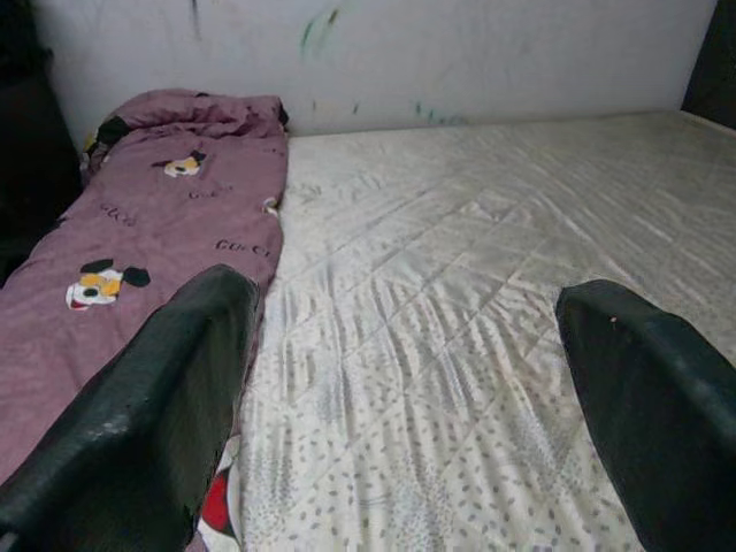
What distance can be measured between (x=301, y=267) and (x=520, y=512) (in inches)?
19.36

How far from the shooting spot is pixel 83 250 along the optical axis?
2.668 ft

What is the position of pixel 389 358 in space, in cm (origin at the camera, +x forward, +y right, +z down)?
(61.0, 2.8, 11.3)

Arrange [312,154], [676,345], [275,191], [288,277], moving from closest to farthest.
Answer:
[676,345] < [288,277] < [275,191] < [312,154]

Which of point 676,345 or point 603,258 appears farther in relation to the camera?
point 603,258

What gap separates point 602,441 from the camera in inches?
3.39

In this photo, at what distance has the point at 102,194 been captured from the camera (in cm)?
97.2

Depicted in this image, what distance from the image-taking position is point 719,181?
1047 millimetres

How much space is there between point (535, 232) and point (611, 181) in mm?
331

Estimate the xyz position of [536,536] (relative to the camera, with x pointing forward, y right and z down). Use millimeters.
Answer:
(423, 153, 240)

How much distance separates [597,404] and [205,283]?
0.076 meters

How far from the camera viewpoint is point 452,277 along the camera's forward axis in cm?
75.6

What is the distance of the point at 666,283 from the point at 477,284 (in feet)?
0.971

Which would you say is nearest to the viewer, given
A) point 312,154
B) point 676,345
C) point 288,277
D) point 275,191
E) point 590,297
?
point 676,345

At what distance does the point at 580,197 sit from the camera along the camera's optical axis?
0.989 metres

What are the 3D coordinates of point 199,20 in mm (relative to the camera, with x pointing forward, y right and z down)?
(1175, -425, -635)

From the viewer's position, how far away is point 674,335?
72 millimetres

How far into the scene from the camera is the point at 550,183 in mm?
1046

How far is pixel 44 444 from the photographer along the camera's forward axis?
0.173 ft

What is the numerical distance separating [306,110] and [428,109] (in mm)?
358

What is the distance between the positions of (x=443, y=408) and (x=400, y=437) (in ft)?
0.210

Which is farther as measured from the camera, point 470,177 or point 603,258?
point 470,177
